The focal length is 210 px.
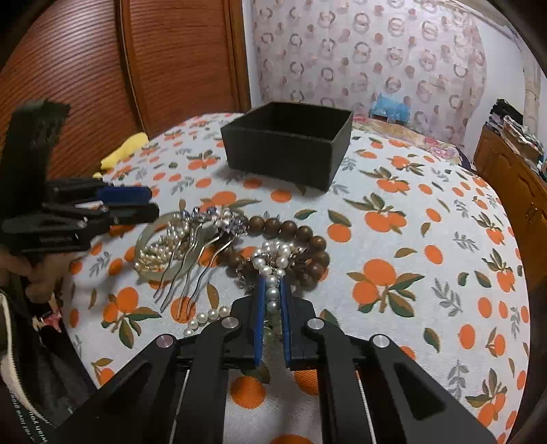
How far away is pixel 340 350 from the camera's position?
0.062 meters

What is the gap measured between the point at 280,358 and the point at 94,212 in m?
0.159

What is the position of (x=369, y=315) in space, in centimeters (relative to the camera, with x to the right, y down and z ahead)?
(6.6, 5.7, 12.4)

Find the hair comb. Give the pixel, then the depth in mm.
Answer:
[202, 246], 165 mm

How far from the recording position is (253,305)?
0.094 meters

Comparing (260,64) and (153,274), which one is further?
(260,64)

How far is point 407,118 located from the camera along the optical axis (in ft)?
4.612

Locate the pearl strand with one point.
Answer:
(272, 270)

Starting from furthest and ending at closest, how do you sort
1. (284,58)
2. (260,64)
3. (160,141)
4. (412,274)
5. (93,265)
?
(260,64)
(284,58)
(160,141)
(93,265)
(412,274)

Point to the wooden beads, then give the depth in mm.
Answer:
(289, 229), 167 mm

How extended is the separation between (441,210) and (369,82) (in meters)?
1.974

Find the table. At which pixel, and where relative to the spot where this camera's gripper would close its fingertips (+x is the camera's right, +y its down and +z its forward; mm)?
[427,239], offset (146, -28, 30)

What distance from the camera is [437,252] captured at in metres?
0.149

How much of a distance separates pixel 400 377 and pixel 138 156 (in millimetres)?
465

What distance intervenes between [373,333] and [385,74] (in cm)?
212.8

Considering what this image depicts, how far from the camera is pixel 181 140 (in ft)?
1.152

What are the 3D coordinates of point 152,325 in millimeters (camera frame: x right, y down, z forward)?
(-89, 71, 126)

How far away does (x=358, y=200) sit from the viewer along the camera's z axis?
201 mm

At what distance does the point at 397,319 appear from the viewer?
0.387 feet

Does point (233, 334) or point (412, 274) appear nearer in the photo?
point (233, 334)

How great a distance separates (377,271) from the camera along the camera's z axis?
0.145 m
